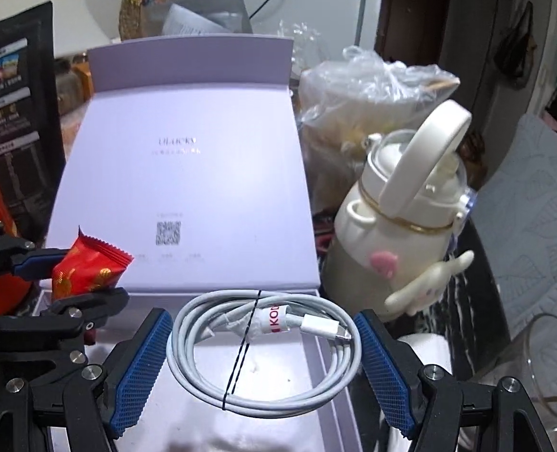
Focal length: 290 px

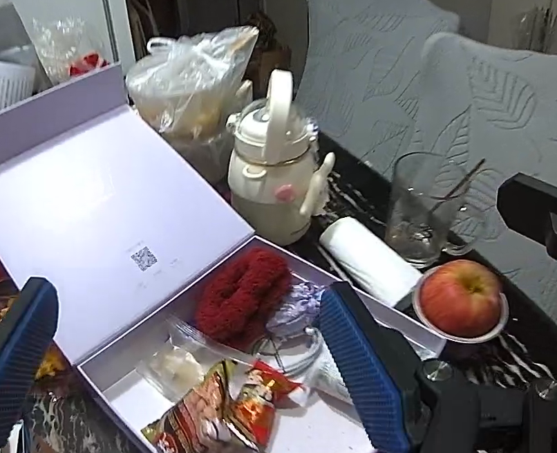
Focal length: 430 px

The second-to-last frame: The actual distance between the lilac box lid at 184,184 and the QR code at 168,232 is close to 1.7 in.
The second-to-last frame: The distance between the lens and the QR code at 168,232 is 8.1 in.
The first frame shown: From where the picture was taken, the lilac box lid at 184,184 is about 8.8 in away.
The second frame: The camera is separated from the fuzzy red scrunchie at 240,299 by 13.6 in.
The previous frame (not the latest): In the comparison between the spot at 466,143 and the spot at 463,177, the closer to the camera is the spot at 463,177.
